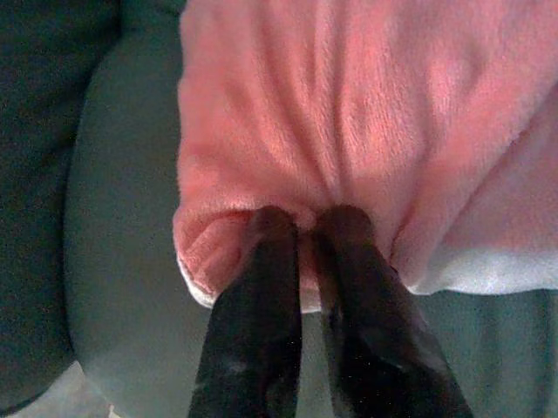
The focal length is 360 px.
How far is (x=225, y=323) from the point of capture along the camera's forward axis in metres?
0.061

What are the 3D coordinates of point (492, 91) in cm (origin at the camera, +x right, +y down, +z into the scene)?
(4.7, -2.6, 7.8)

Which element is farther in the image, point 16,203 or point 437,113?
point 16,203

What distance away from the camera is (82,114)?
0.192m

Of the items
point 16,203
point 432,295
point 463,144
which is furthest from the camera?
point 16,203

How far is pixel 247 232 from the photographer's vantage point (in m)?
0.085

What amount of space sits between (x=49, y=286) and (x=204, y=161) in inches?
4.61

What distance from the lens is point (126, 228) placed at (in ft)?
0.540

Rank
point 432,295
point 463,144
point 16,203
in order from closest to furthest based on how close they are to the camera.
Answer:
point 463,144 < point 432,295 < point 16,203

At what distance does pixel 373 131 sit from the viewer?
0.286 feet

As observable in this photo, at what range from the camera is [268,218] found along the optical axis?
86mm

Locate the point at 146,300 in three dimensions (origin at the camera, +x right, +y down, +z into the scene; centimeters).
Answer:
(-6.0, 4.0, 15.7)

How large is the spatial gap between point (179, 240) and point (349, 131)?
0.198 feet

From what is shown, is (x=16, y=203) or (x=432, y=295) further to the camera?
(x=16, y=203)

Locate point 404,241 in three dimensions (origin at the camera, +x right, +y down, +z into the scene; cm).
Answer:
(3.1, 0.8, 9.0)

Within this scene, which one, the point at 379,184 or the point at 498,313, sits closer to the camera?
the point at 379,184

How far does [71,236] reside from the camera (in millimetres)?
173

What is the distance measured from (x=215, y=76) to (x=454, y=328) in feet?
0.374

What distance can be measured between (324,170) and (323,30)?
0.121ft

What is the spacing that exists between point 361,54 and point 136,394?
165mm

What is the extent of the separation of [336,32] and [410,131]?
0.106 ft

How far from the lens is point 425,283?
0.335 feet

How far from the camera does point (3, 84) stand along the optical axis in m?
0.164
